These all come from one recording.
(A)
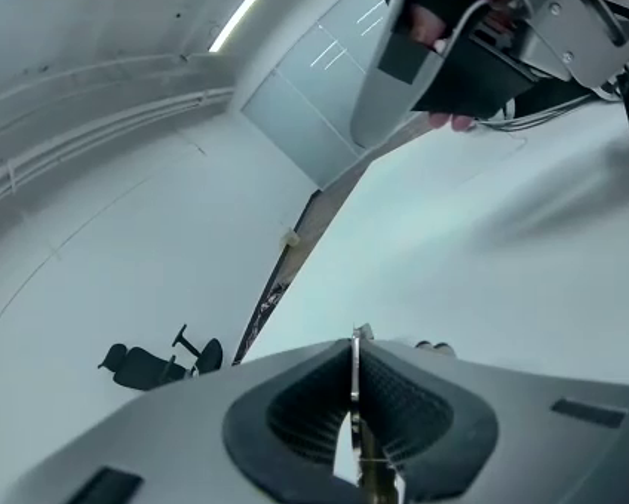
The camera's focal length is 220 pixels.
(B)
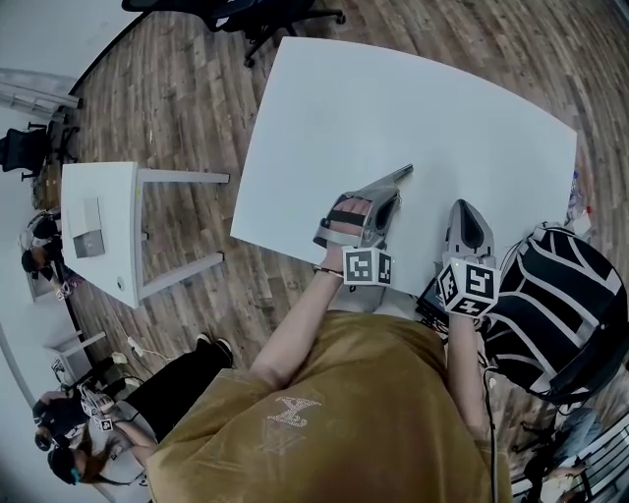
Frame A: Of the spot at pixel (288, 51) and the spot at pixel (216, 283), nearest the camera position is the spot at pixel (216, 283).
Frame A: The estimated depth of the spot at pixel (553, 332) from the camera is 9 cm.
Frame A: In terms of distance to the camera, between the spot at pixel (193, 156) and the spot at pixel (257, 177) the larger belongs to the spot at pixel (257, 177).
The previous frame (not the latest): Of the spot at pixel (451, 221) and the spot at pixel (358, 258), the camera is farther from the spot at pixel (358, 258).
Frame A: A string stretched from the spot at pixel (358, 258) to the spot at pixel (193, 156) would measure 356 cm.
